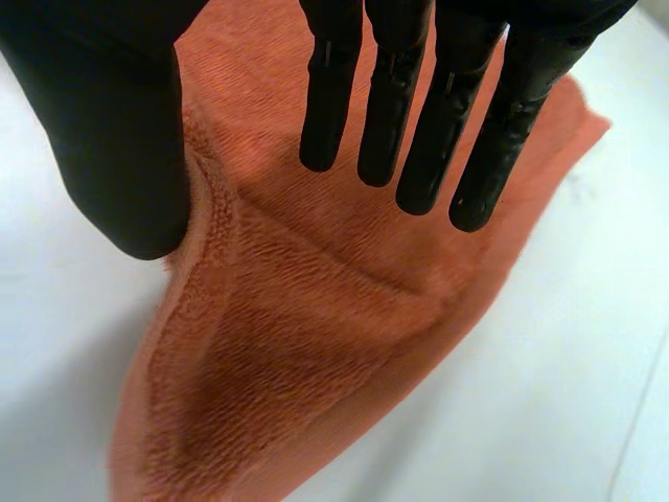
What is the true 3D distance from the spot at pixel (243, 307) to the spot at pixel (600, 401)? Answer: Close to 0.195 m.
For this image, determine the depth of the spot at pixel (576, 228). Answer: About 0.270 m.
Please compute the straight-line distance between the spot at pixel (339, 307) and the spot at pixel (49, 227). Answer: About 0.120 m, straight-line.
Which one is closer to the lens, the spot at pixel (444, 349) or the spot at pixel (339, 307), in this image? Answer: Going with the spot at pixel (339, 307).
Judging by depth only, is the spot at pixel (243, 307) nearer to the viewer than the spot at pixel (600, 401)? Write 1 for yes and 0 for no. Answer: 1
